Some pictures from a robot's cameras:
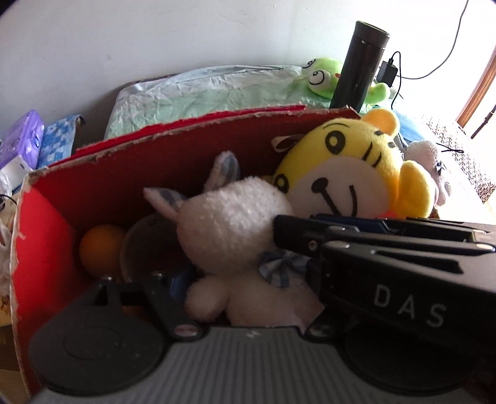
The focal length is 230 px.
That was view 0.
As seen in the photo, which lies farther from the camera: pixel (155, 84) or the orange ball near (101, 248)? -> Pixel (155, 84)
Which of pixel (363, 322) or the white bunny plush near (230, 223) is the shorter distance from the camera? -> Pixel (363, 322)
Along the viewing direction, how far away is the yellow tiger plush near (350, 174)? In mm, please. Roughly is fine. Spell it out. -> One hundred forty-one millimetres
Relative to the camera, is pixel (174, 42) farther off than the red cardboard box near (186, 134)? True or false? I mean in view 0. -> True
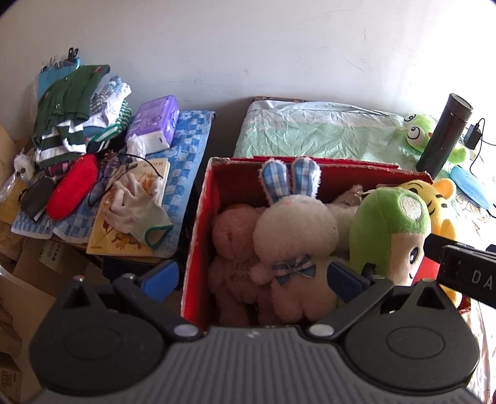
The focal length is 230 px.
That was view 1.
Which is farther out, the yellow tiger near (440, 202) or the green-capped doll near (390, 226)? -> The yellow tiger
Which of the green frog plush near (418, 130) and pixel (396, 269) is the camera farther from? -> The green frog plush near (418, 130)
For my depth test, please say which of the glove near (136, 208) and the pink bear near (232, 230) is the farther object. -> The glove
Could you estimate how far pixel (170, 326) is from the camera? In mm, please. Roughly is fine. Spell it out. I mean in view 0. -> Sixty millimetres
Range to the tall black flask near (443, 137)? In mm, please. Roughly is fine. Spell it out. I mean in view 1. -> Three hundred twenty-eight millimetres
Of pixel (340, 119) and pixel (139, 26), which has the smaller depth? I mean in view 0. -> Pixel (340, 119)
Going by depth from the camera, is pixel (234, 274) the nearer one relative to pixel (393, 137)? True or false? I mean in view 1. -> True
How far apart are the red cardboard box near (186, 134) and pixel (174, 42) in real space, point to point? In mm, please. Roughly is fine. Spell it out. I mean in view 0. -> Four hundred seven millimetres
